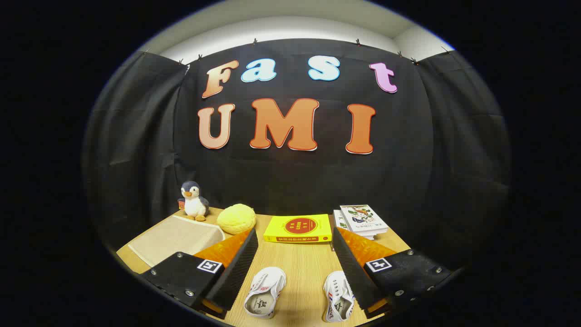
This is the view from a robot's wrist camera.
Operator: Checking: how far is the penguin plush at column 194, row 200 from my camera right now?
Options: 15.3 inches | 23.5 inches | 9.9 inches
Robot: 23.5 inches
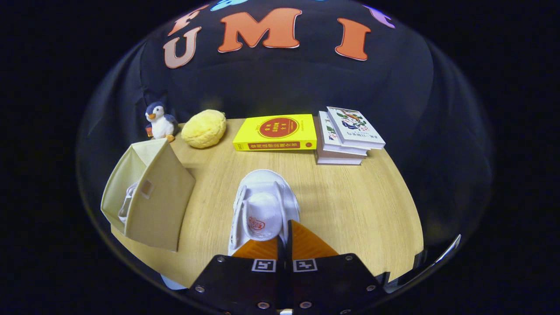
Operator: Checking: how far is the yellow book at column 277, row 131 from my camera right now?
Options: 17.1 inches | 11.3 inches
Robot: 17.1 inches
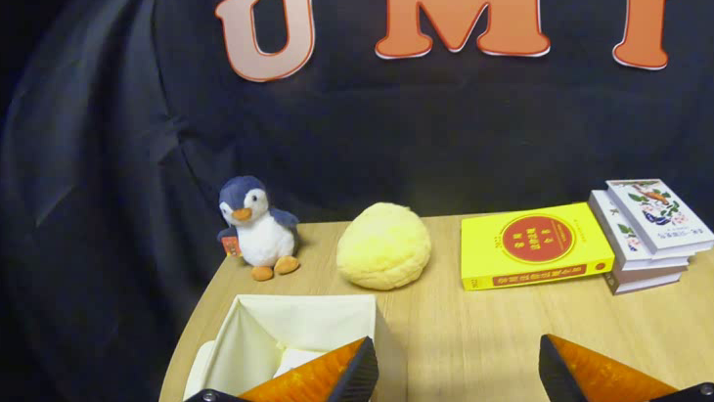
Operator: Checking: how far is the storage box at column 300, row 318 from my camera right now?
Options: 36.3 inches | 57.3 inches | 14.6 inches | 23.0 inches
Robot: 14.6 inches
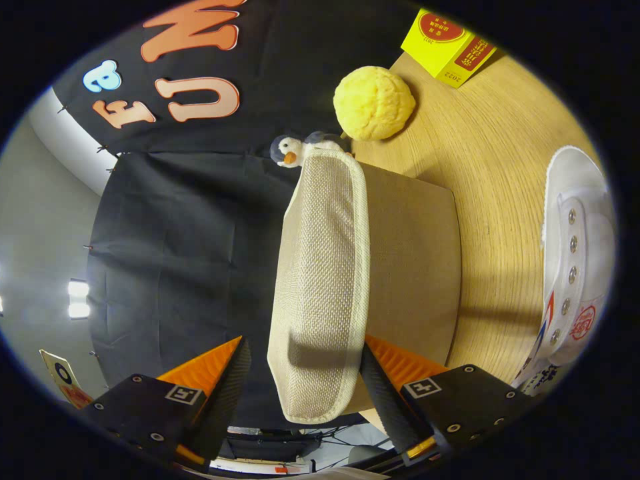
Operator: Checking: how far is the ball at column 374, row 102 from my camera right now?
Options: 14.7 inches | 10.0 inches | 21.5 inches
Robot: 10.0 inches
